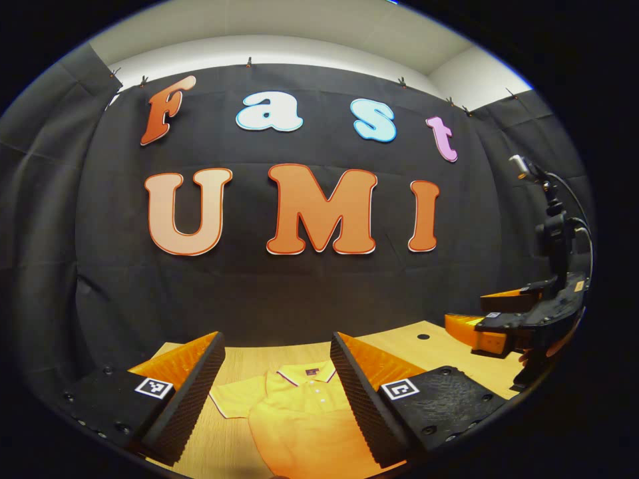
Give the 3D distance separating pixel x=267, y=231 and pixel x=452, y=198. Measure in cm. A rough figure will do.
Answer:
Approximately 83 cm
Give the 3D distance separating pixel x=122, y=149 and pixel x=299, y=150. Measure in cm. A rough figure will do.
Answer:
Approximately 70 cm
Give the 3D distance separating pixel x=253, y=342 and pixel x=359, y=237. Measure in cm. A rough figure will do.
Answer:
Approximately 57 cm
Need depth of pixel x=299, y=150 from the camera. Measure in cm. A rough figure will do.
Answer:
Approximately 66 cm
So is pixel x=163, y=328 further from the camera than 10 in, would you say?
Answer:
Yes
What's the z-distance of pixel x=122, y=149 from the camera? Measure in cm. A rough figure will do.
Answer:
Approximately 47 cm
